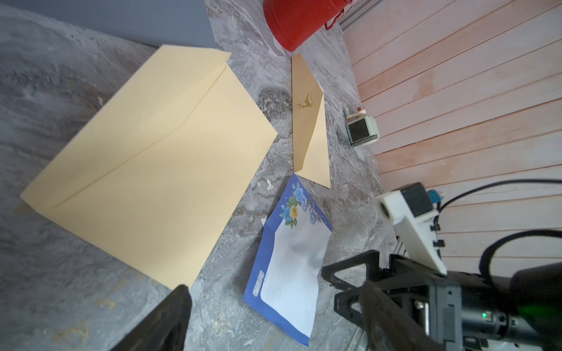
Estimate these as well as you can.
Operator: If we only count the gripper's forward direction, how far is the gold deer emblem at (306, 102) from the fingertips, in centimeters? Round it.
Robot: ~27 cm
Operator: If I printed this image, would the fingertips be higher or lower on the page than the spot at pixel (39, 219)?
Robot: lower
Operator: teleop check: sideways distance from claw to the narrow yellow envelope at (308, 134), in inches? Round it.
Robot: 2 in to the right
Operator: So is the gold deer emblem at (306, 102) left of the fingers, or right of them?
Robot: right
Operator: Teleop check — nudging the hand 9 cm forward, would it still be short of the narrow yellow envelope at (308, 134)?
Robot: yes
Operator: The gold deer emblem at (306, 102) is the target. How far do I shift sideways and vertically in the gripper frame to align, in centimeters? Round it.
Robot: 5 cm to the right, 5 cm up
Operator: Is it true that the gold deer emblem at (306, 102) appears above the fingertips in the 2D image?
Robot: yes
